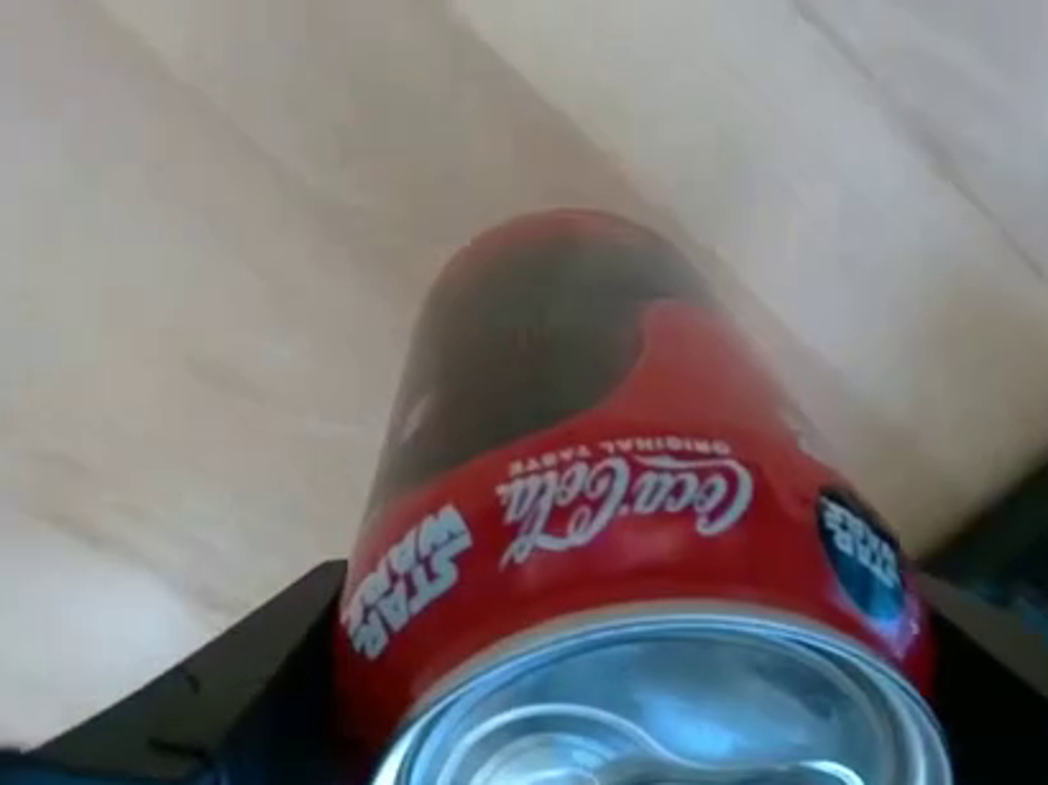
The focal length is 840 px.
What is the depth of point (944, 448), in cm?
20.2
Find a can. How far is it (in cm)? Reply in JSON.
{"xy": [645, 742], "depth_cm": 7.7}
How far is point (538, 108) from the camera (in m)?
0.170
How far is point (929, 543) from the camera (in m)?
0.213
